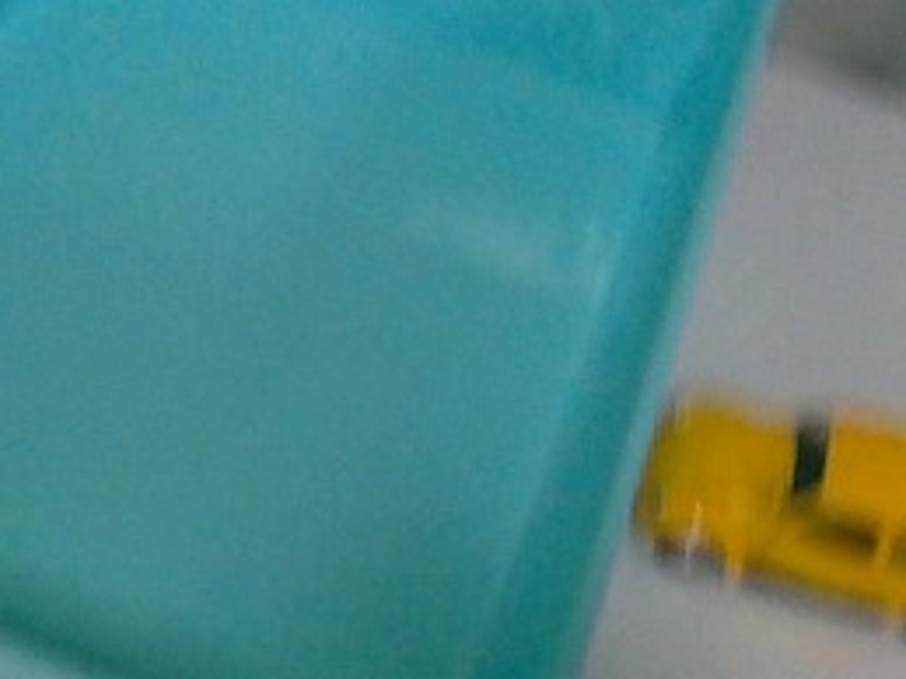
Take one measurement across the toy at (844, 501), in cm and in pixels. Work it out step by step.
Actual size ≈ 5.1 cm
Endpoints: (814, 598), (872, 414)
Size in the image = √((872 - 814)² + (598 - 414)²) = 193 px
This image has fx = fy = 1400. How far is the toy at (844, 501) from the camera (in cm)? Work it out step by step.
Depth = focal length × actual size / size in the image = 1400 × 5.1 / 193 = 37.0 cm
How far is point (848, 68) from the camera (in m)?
0.498
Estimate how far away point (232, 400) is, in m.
0.397
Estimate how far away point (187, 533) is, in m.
0.369
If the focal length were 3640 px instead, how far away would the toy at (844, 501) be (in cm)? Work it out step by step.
Depth = focal length × actual size / size in the image = 3640 × 5.1 / 193 = 96.2 cm
